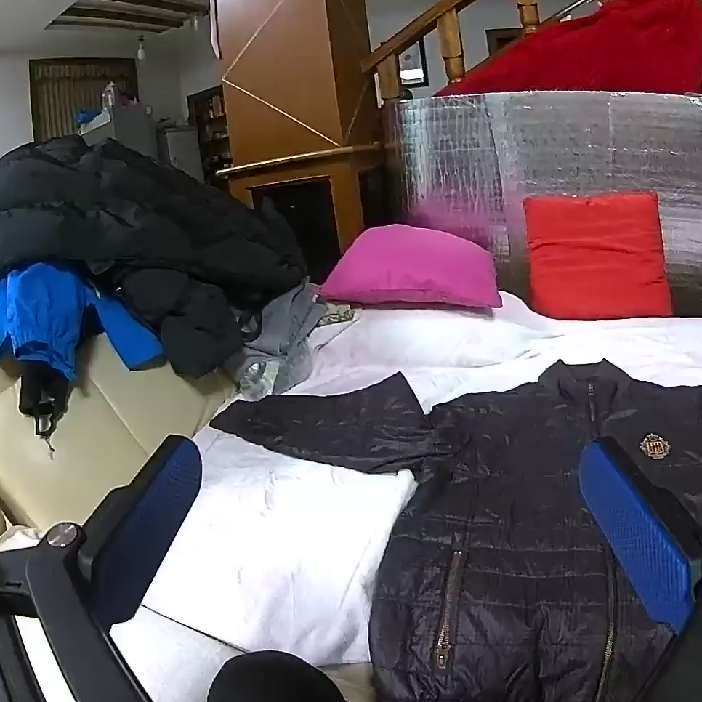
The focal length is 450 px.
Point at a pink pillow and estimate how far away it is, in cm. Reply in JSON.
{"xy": [395, 261], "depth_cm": 99.5}
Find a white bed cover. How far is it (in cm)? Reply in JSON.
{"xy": [274, 557], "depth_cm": 49.7}
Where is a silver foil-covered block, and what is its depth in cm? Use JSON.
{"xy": [468, 160], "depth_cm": 127.4}
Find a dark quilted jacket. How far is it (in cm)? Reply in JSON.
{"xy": [512, 636], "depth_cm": 33.6}
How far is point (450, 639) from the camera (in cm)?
35.5
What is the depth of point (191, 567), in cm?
48.7
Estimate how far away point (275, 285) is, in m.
0.967
